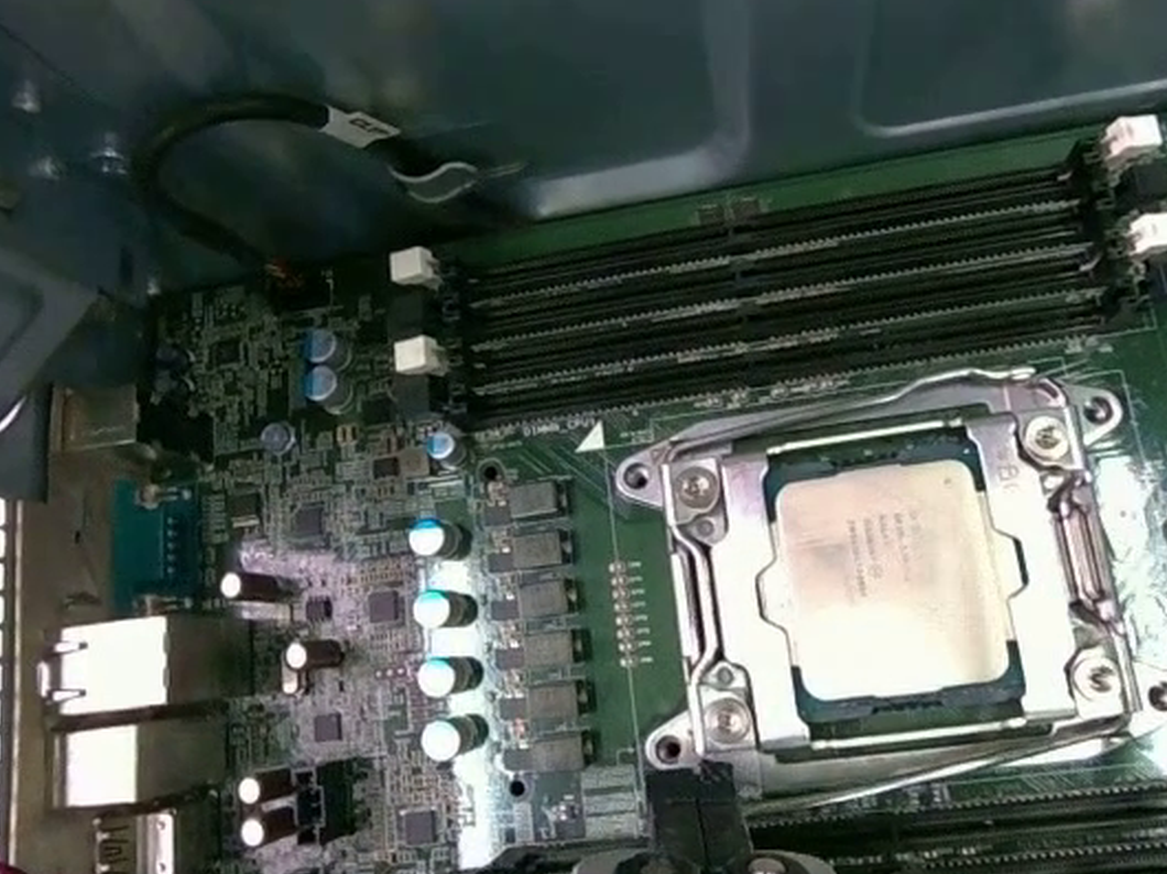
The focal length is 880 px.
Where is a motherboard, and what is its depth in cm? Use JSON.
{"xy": [899, 489], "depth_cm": 17.0}
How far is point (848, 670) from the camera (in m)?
0.165
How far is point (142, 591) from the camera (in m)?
0.190
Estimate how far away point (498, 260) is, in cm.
20.0
